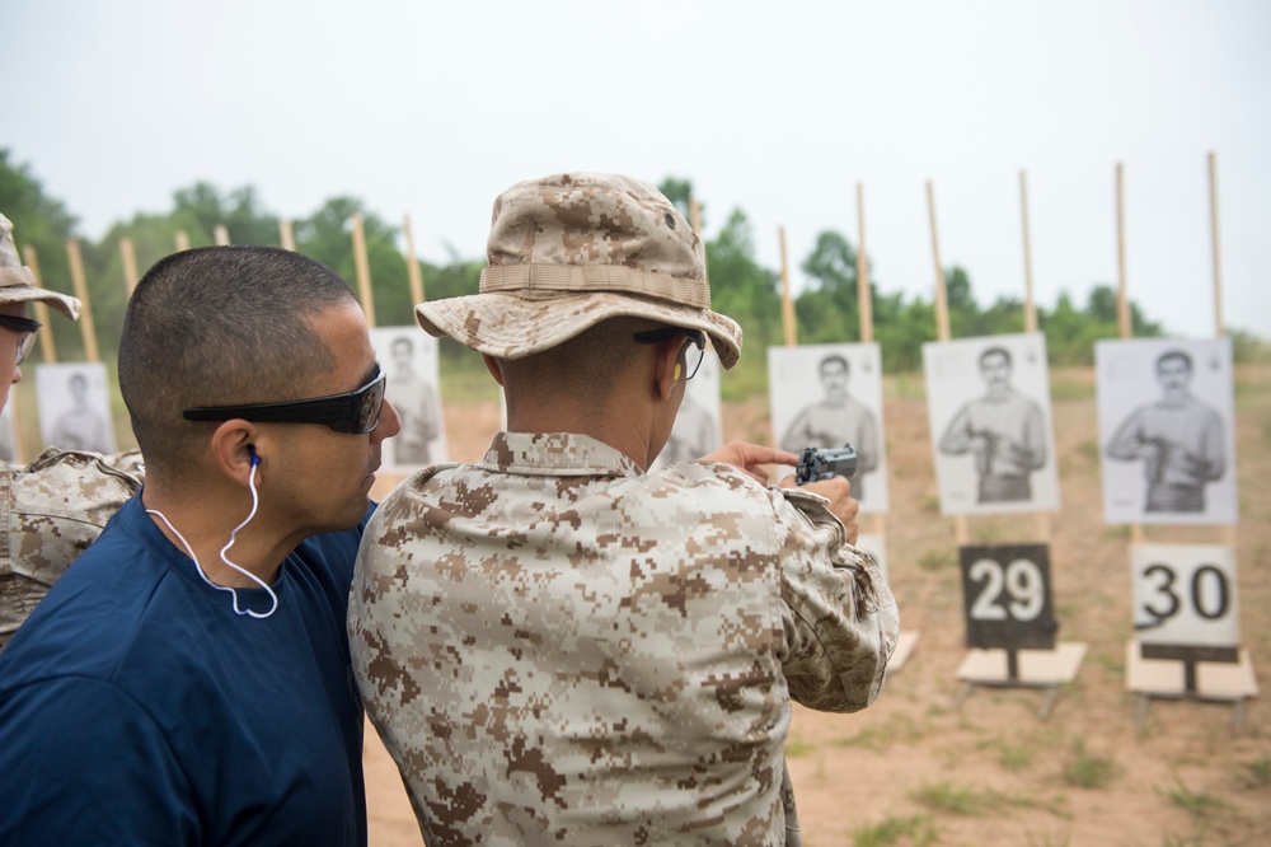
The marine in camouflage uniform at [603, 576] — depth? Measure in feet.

4.8

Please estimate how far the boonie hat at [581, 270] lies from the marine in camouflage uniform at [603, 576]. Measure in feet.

1.1

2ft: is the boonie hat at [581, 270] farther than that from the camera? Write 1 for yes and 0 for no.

1

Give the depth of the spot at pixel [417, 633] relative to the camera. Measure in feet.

5.0

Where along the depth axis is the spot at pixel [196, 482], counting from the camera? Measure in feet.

4.9

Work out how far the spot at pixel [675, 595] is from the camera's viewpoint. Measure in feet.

4.8

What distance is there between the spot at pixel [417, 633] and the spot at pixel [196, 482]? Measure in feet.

0.9

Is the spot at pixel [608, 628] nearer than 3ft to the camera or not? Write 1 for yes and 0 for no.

0

